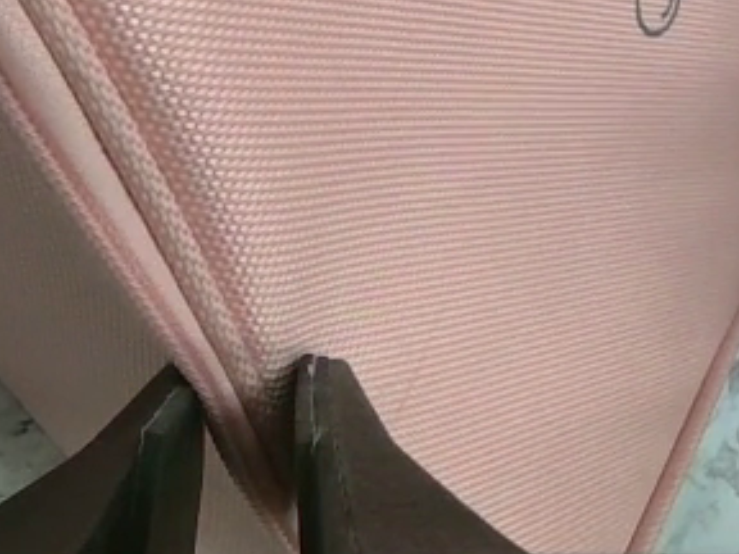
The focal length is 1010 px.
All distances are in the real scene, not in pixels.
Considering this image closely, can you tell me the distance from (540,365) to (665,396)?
5.1 centimetres

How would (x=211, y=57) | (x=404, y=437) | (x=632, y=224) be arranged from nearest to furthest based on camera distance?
1. (x=211, y=57)
2. (x=404, y=437)
3. (x=632, y=224)

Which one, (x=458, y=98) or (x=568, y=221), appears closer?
(x=458, y=98)

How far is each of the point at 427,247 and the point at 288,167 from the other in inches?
1.22

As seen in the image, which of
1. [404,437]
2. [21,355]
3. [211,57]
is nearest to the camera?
[211,57]

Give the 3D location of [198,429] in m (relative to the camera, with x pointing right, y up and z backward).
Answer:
(-0.022, -0.020, -0.130)

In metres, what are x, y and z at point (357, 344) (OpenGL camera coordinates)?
(-0.002, -0.010, -0.142)

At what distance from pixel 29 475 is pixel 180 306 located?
103mm

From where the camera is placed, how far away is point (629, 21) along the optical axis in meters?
0.186

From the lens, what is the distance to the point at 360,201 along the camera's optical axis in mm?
139

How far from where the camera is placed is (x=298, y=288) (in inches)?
5.19

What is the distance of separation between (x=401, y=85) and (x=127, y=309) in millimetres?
49

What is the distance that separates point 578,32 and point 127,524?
12.2cm

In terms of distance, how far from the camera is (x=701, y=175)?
21.6 cm

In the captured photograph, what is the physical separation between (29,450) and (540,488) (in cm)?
10.4

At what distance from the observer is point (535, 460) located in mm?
179

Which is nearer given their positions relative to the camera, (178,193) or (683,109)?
(178,193)

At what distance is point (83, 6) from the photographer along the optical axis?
106mm

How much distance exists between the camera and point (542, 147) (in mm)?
170

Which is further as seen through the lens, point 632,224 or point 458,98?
point 632,224

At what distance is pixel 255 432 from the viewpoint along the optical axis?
0.132 metres

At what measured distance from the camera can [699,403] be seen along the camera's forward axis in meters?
0.229

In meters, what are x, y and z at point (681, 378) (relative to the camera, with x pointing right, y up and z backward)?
(0.066, -0.022, -0.220)
